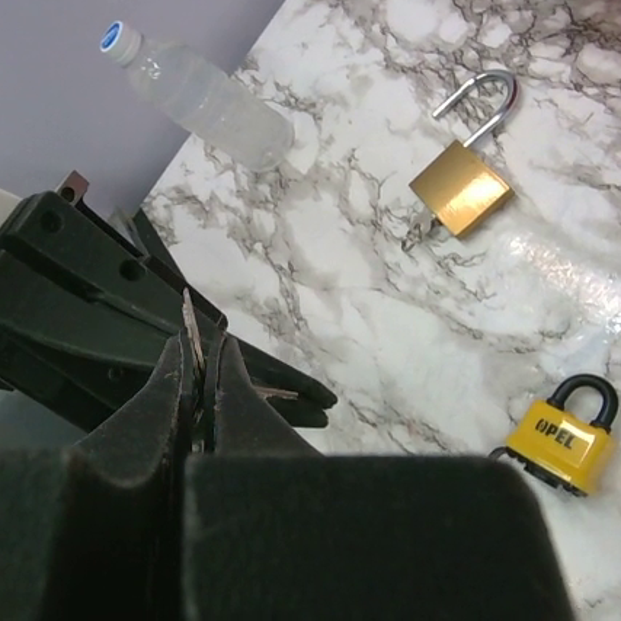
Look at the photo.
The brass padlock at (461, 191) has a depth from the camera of 42.1 cm.
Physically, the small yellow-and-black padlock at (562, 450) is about 6.7 cm in length.
